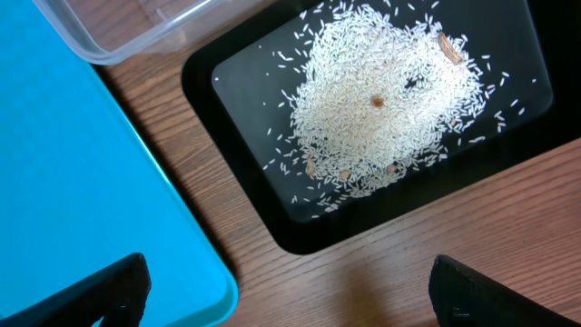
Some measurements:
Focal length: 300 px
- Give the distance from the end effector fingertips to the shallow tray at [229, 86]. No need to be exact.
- 0.20 metres
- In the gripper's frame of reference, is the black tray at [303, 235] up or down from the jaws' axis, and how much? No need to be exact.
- 0.11 metres down
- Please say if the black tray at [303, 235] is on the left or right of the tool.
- Right
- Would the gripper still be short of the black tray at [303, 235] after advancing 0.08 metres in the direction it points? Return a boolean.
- True
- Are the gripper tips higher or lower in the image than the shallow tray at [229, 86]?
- Lower
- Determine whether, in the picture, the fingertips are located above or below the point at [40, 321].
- Above
